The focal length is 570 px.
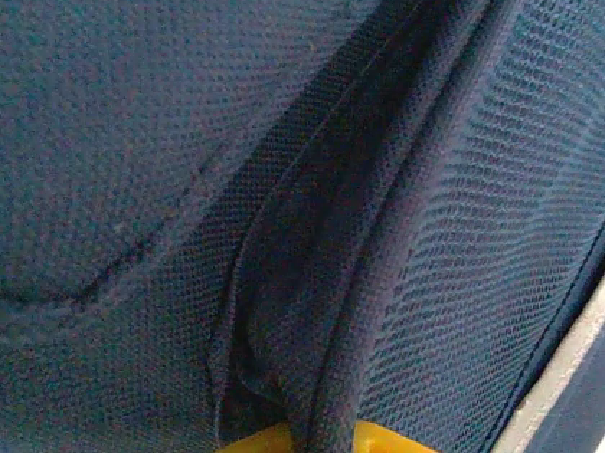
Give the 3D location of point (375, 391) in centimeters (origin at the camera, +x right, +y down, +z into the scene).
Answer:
(1.1, 2.6, 8.7)

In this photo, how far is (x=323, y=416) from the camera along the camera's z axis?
2.79 inches

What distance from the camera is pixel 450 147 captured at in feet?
0.263

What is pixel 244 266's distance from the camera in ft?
0.305

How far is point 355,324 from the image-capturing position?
7.3cm

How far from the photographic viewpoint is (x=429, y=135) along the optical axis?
7.9 centimetres

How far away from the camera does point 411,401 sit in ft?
0.312

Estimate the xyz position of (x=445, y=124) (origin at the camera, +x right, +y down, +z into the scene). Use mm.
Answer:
(20, -14, 79)

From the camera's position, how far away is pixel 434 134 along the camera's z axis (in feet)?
0.258

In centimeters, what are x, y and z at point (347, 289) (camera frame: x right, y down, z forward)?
(0.6, 0.8, 7.5)

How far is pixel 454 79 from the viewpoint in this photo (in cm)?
8.1

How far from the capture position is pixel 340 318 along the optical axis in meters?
0.074
